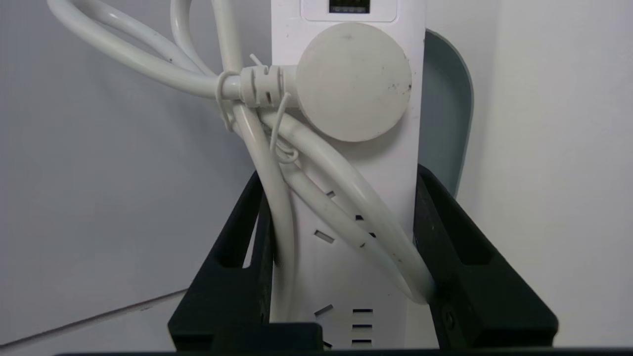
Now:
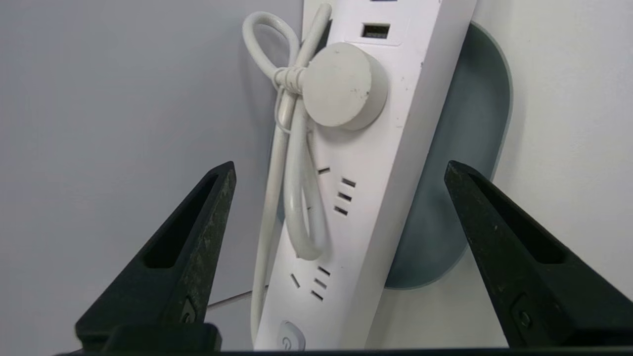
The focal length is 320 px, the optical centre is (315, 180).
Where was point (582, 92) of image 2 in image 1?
[544, 90]
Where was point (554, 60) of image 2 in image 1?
[522, 61]
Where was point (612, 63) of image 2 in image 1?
[568, 66]
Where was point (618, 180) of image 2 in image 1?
[570, 166]
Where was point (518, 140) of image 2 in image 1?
[490, 131]
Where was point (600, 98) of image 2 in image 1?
[558, 95]
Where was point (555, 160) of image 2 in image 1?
[521, 149]
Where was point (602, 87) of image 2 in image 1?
[560, 86]
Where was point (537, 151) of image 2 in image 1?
[506, 141]
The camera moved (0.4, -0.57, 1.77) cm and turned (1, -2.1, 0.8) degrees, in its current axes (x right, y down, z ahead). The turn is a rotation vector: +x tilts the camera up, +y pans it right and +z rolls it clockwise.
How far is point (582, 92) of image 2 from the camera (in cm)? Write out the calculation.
Same point in image 1: (544, 90)
Lens distortion: small
With the camera's turn undone = (544, 90) rotated by (-1, 2.1, -0.8) degrees = (560, 90)
Parallax in x = 560 − 582 = -22 px
Pixels from centre = 560 − 315 = 245 px
Depth = (focal length × move right − pixels from centre × move ahead) ÷ parallax = (320 × 0.4 − 245 × 1.77) ÷ (-22) = (128 − 433.65) ÷ (-22) = -305.65 ÷ (-22) = 13.9 cm
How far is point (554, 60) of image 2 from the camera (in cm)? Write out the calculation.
Same point in image 1: (522, 61)
Lens distortion: small
With the camera's turn undone = (522, 61) rotated by (-1, 2.1, -0.8) degrees = (536, 61)
Parallax in x = 536 − 554 = -18 px
Pixels from centre = 536 − 315 = 221 px
Depth = (focal length × move right − pixels from centre × move ahead) ÷ parallax = (320 × 0.4 − 221 × 1.77) ÷ (-18) = (128 − 391.17) ÷ (-18) = -263.17 ÷ (-18) = 14.6 cm
